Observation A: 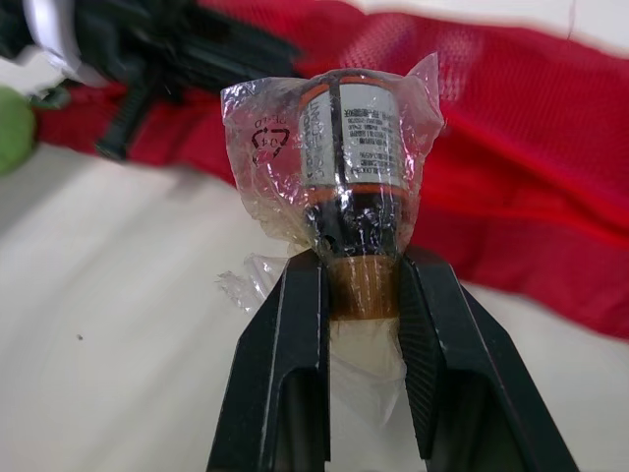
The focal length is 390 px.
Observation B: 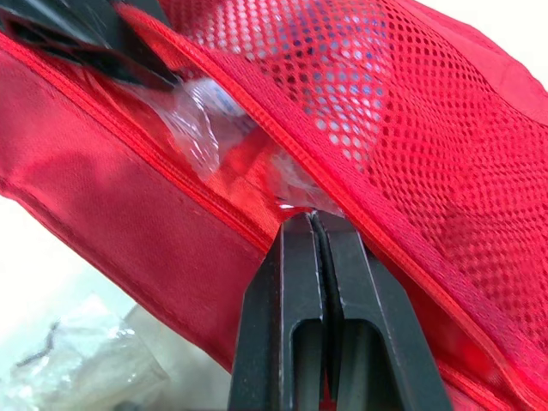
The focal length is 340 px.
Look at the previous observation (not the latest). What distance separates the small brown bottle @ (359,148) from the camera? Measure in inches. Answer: 3.5 inches
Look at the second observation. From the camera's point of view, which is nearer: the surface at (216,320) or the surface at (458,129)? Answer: the surface at (216,320)
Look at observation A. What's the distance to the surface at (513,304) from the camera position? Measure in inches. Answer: 5.5 inches
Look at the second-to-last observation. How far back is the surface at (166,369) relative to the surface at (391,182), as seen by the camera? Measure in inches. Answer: 2.0 inches
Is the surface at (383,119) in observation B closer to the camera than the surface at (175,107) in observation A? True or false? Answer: true
